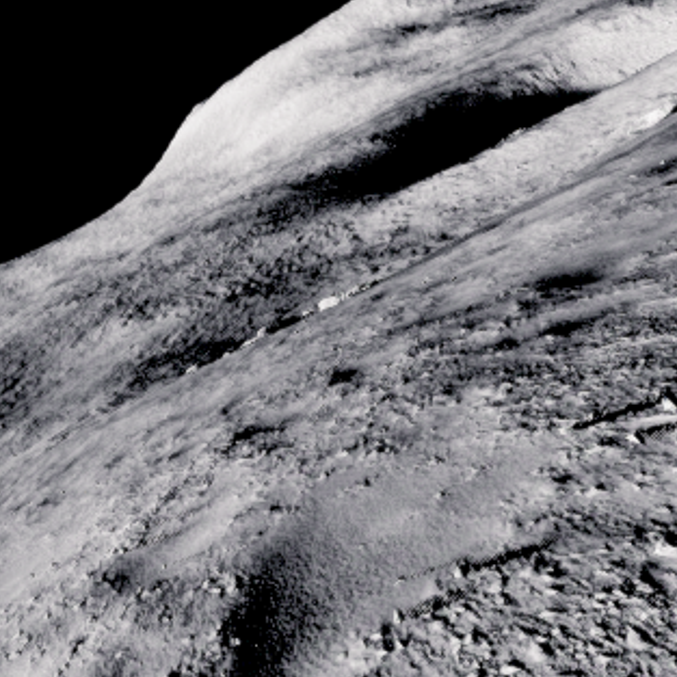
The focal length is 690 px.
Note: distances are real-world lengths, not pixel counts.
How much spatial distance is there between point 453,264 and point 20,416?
142 ft

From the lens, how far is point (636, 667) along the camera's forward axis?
5.56 feet

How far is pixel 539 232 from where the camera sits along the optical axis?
30.0ft

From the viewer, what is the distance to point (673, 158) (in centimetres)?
929

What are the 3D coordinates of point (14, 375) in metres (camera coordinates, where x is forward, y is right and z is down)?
(66.02, -33.35, 3.83)

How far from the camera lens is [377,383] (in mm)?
5475

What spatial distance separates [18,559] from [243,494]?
3485mm

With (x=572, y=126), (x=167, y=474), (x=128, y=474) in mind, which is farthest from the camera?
(x=572, y=126)

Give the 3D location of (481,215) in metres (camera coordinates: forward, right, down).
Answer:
(43.65, 7.94, -7.17)

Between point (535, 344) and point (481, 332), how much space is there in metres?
1.00

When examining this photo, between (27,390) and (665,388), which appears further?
(27,390)

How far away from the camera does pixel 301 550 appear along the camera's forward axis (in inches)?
121

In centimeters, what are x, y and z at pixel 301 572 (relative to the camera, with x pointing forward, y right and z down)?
(286, -17, 97)

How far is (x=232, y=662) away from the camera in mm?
2409

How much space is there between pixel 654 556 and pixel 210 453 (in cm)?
457

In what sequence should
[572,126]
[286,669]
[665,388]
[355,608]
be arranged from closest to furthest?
1. [286,669]
2. [355,608]
3. [665,388]
4. [572,126]

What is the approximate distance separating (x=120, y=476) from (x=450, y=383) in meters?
4.71

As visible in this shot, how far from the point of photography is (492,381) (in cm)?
420

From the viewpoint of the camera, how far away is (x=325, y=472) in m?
3.96

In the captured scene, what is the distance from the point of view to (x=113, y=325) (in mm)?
69527

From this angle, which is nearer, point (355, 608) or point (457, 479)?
point (355, 608)

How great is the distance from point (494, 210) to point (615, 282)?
3868 centimetres

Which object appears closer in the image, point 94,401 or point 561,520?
point 561,520
